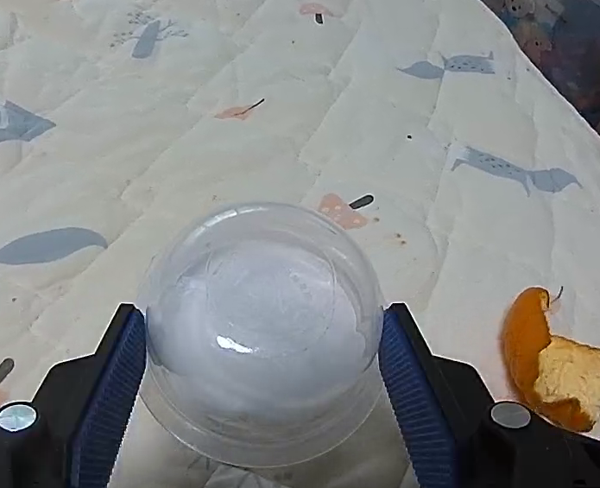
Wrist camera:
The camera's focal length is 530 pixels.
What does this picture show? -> It shows a gripper closing around a clear plastic container on a patterned quilted cloth, with some orange peel nearby.
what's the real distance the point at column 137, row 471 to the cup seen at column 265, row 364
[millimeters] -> 74 millimeters
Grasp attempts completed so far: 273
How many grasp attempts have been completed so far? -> So far, 273 grasp attempts have been completed.
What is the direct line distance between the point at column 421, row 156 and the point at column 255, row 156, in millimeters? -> 95 millimeters
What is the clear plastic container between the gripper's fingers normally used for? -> Holding food or drink
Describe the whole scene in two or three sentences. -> A two-jawed gripper with dark, blue-padded fingers is positioned around a clear, round plastic container. The container rests on a pale quilted fabric printed with grey-blue animals and pink mushroom shapes. A piece of orange peel lies on the fabric to the right.
